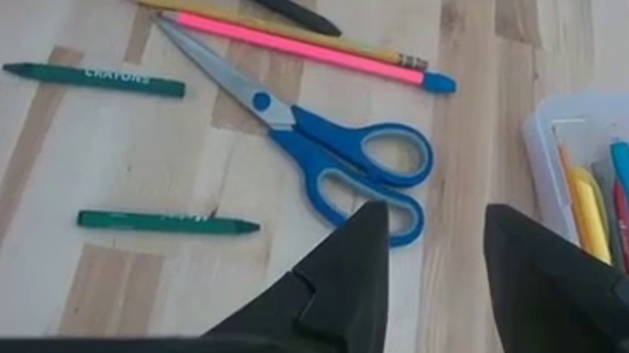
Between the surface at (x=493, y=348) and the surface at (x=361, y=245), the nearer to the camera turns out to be the surface at (x=361, y=245).
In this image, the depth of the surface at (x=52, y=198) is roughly 12in.
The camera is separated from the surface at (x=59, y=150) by 12in.
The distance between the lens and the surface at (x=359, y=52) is 14in.
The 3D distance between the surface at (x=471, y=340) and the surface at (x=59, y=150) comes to 10in.
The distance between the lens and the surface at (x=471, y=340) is 13in.
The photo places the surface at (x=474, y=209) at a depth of 14in.
